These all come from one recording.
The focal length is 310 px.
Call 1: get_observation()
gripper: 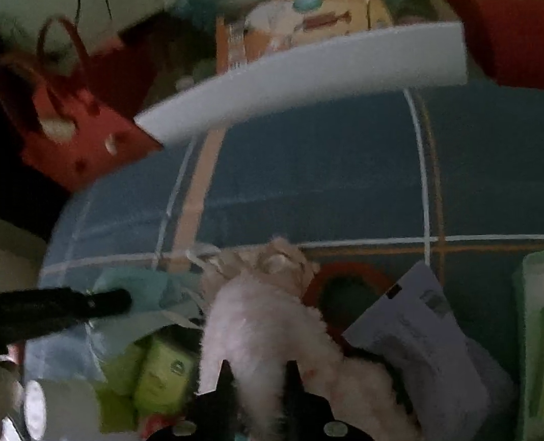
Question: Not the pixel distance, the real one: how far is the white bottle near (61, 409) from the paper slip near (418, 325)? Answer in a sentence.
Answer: I get 23.5cm.

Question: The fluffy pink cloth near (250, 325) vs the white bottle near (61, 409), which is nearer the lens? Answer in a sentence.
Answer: The fluffy pink cloth is closer to the camera.

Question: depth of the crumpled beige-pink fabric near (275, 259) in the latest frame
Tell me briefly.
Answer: Close to 20.4cm.

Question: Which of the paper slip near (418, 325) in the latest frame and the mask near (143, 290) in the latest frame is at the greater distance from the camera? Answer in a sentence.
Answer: The more distant is the mask.

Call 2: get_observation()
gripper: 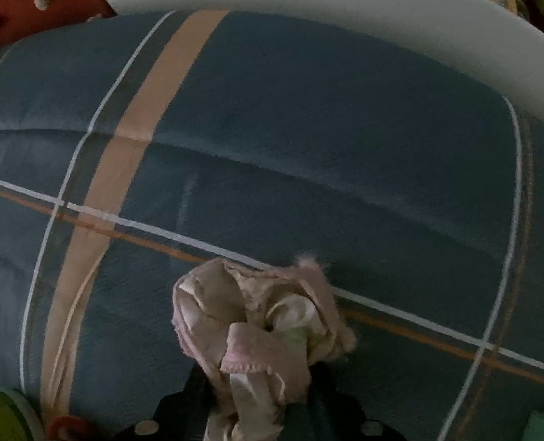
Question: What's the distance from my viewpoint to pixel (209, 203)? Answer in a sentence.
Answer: It's about 14.1cm away.

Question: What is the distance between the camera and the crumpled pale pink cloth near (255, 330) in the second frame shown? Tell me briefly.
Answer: Roughly 10.1cm from the viewpoint.

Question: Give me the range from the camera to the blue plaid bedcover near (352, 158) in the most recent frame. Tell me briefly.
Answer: Estimated at 14.2cm.

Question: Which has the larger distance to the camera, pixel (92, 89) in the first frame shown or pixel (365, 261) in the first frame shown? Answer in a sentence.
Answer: That's pixel (92, 89) in the first frame shown.

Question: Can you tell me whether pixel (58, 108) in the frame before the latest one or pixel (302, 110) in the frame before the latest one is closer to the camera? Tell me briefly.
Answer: Pixel (302, 110) in the frame before the latest one.

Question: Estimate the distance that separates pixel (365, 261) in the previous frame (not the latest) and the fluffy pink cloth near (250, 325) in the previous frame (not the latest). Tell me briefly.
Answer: Around 9.9cm, point to point.

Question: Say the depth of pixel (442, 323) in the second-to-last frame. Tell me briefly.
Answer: Roughly 13.1cm from the viewpoint.

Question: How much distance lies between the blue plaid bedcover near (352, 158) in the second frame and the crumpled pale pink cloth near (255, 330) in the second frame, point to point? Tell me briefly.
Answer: Looks like 8.9cm.

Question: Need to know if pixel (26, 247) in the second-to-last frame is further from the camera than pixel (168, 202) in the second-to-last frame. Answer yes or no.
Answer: yes

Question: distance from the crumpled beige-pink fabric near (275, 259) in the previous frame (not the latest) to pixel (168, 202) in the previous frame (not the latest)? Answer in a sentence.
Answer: I get 16.4cm.

